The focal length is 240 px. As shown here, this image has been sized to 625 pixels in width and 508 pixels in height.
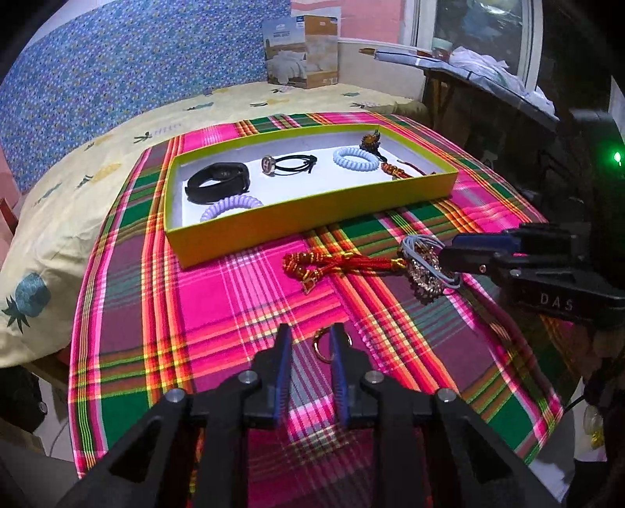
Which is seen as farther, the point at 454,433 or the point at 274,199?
the point at 274,199

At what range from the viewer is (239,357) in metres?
0.12

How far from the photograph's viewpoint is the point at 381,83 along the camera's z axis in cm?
109.9

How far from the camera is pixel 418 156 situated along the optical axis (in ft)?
0.84

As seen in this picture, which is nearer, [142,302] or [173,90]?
[142,302]

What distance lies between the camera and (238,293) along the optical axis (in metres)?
0.14

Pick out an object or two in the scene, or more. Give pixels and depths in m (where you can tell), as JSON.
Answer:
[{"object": "shallow yellow-green tray", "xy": [312, 219], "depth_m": 0.173}, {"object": "red beaded tassel", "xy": [308, 266], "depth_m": 0.160}, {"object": "cardboard box", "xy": [302, 51]}, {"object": "small gold ring", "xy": [321, 344]}, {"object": "bright plaid cloth", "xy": [218, 304], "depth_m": 0.139}, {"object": "pale yellow pineapple-print sheet", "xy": [70, 219]}]

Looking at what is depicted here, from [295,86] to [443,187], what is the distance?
1.46m

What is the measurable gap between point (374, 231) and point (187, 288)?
0.481 ft

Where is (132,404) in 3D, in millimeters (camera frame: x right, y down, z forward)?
(-98, 75, 90)

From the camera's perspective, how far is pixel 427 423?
0.06 metres

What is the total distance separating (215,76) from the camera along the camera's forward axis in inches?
40.63

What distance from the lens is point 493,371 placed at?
0.11m

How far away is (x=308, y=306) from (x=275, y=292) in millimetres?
22

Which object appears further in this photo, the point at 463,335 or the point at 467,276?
the point at 467,276

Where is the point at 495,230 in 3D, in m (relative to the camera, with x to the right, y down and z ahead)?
(0.201, -0.040, 0.199)

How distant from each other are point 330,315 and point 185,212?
16.2cm

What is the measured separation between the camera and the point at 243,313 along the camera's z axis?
13.6 centimetres
